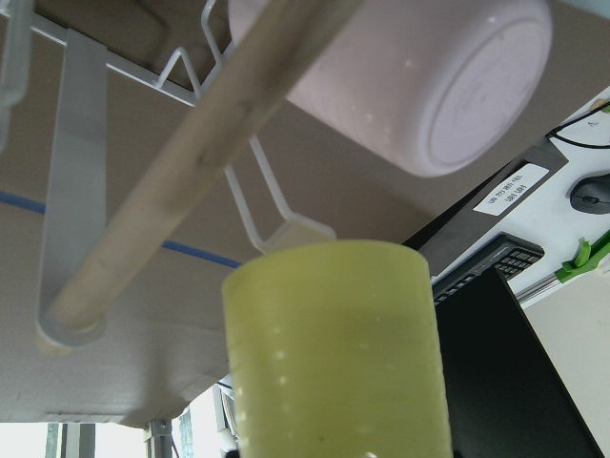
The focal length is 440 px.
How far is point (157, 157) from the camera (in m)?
0.10
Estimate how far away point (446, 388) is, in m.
0.51
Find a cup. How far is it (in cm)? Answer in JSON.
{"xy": [334, 334], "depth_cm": 12.2}
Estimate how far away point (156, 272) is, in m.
0.40
